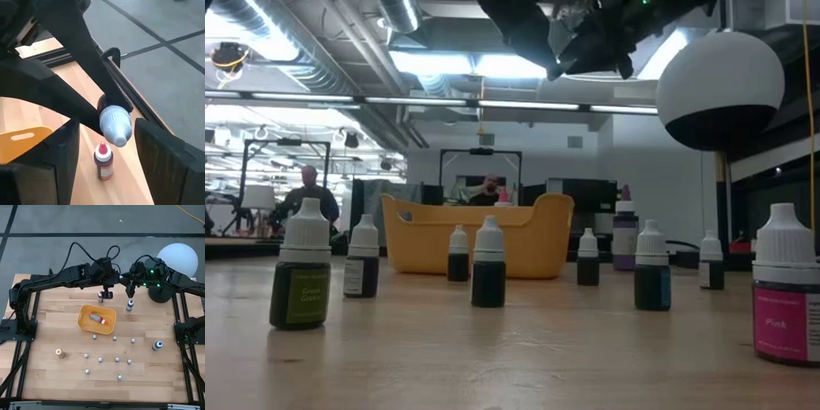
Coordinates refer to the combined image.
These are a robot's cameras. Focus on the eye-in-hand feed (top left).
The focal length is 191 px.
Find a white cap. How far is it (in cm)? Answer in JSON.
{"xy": [115, 126], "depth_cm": 10.2}
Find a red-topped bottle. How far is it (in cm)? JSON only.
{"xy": [103, 161], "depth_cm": 32.3}
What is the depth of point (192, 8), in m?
2.74
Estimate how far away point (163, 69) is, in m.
1.87
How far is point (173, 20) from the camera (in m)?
2.56
